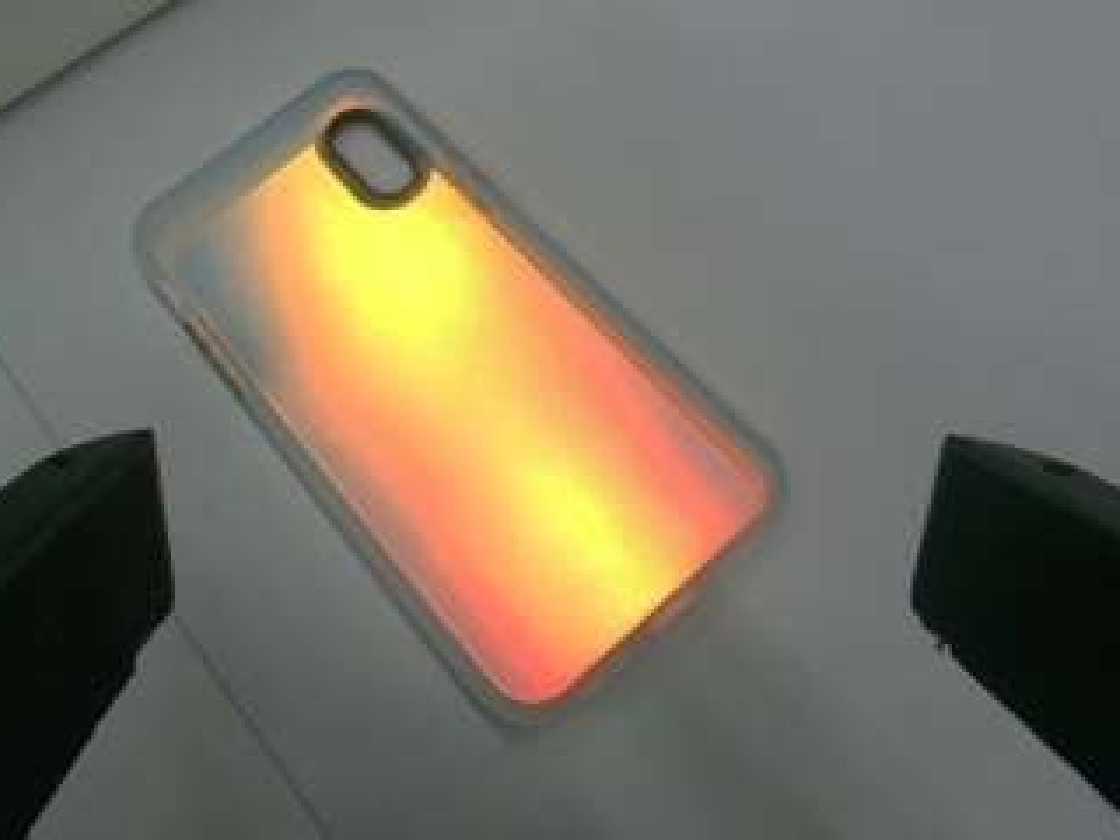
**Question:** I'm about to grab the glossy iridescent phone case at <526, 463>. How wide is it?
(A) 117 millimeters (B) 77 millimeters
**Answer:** B

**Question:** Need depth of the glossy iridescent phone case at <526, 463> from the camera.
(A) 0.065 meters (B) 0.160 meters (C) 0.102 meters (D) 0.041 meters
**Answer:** B

